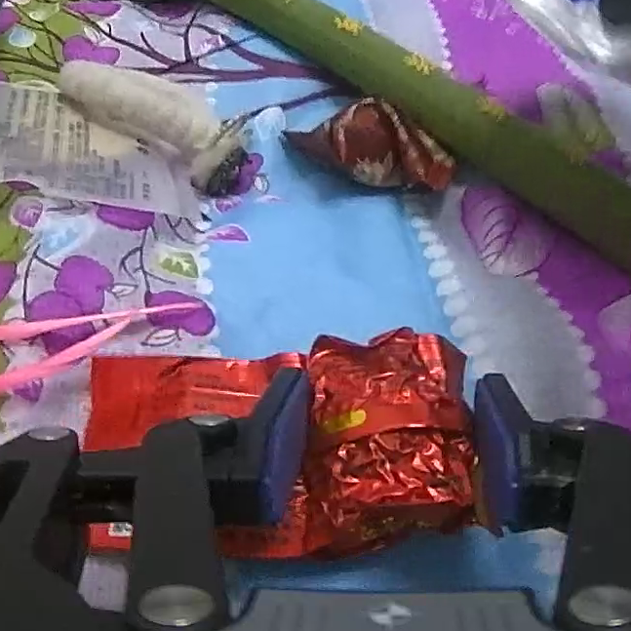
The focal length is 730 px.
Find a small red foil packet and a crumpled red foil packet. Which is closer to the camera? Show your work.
Small red foil packet: at (376, 144), depth ≈ 28.6 cm
Crumpled red foil packet: at (386, 437), depth ≈ 13.6 cm
Compare the depths: 13.6 < 28.6
Answer: crumpled red foil packet
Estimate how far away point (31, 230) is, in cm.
21.2
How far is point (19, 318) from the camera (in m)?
0.19
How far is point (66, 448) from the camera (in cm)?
8.6
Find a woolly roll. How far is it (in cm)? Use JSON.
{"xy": [133, 105], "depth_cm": 25.9}
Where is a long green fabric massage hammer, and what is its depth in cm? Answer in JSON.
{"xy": [396, 76], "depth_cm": 31.2}
